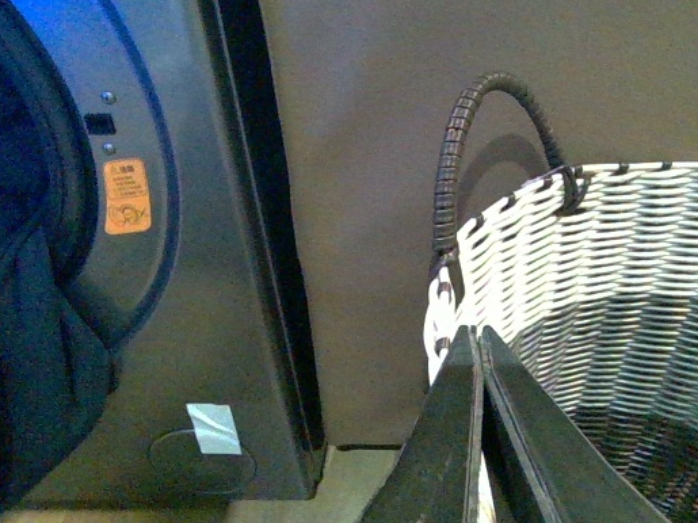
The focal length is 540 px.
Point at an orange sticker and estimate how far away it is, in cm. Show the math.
Pixel: (126, 194)
Edges: (105, 197), (150, 195)
Apparent size = √((150 − 105)² + (197 − 195)²) = 45 px
True size ≈ 3.6 cm
Distance from the camera = focal length × true size ÷ apparent size = 540 × 3.6 ÷ 45 = 43.2 cm
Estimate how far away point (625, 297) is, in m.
0.45
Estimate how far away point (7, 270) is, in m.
0.42
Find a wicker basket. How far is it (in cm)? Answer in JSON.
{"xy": [662, 281], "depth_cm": 44.9}
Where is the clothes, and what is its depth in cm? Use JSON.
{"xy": [31, 335], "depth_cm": 42.7}
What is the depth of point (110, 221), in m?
0.42
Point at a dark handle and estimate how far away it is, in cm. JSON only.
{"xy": [449, 168], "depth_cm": 27.6}
